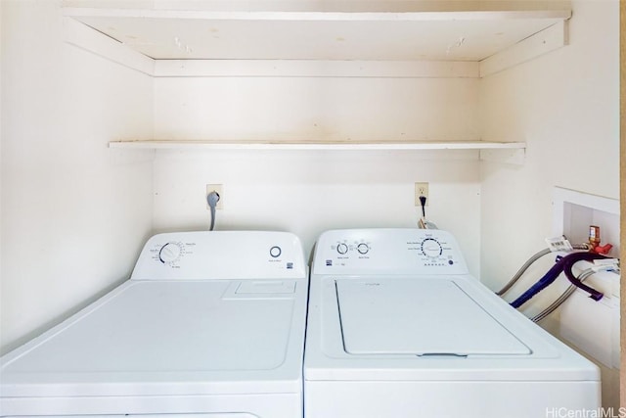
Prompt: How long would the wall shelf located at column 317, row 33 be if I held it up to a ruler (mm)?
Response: The maximum extent of the wall shelf located at column 317, row 33 is roughly 1530 millimeters.

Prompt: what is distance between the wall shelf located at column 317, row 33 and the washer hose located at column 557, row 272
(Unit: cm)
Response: Taking depth into account, the wall shelf located at column 317, row 33 and the washer hose located at column 557, row 272 are 96.6 centimeters apart.

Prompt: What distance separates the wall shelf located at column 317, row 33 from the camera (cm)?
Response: The depth of the wall shelf located at column 317, row 33 is 138.5 centimeters.

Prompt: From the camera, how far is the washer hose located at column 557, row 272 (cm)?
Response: Seen from the camera, the washer hose located at column 557, row 272 lies at a depth of 123.2 centimeters.

